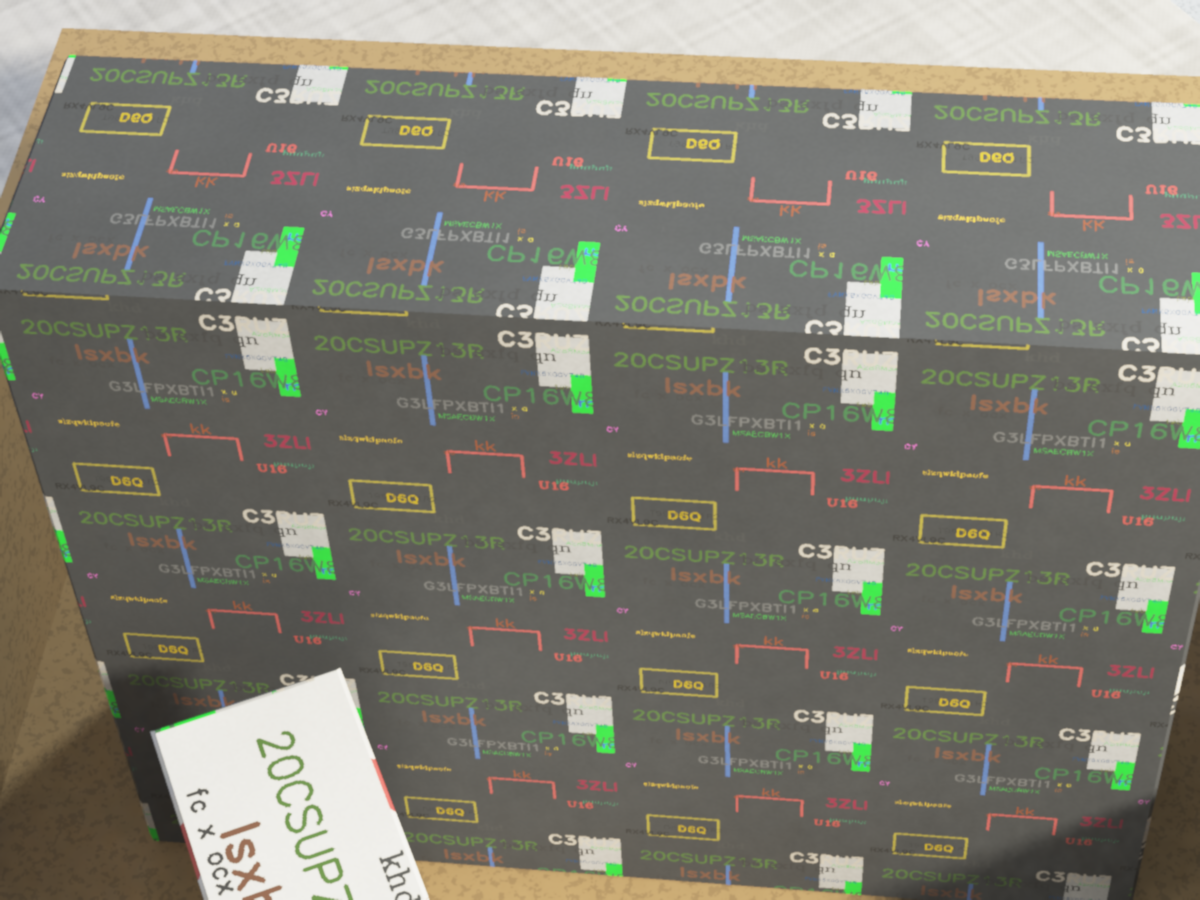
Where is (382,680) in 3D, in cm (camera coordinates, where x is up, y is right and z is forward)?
(-4.5, -4.2, 49.7)

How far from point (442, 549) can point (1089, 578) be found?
0.115 metres

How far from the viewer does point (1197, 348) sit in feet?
1.329

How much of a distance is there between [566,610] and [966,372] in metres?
0.098

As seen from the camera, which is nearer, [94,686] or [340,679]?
[340,679]

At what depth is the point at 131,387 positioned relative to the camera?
44.0 centimetres

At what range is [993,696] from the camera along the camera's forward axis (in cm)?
47.8

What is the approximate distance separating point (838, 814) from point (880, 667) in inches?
2.00

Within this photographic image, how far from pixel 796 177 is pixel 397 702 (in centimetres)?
13.8

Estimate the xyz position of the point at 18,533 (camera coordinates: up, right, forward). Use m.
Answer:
(-0.018, -0.128, 0.565)

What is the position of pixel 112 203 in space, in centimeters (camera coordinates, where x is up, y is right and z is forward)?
(4.2, -8.3, 43.7)

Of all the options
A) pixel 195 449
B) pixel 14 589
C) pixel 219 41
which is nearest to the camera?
pixel 195 449

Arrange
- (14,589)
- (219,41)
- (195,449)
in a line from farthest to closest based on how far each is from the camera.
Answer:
(219,41) > (14,589) > (195,449)

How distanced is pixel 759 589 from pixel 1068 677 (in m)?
0.061

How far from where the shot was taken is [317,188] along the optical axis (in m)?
0.438

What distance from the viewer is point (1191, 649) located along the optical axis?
574 millimetres

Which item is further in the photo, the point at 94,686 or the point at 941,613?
the point at 94,686

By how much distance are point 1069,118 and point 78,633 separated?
0.883ft

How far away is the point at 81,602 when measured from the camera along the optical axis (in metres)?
0.489

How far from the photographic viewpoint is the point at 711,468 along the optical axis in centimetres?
43.8

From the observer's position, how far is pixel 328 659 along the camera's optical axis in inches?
19.44

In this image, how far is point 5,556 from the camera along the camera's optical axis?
0.557 meters
